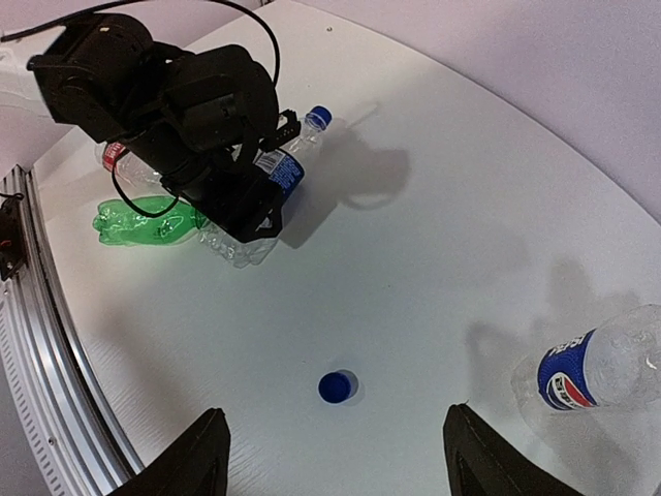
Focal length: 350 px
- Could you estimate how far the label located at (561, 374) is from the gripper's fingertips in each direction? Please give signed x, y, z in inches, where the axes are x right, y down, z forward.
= (6.5, 1.6, 4.5)
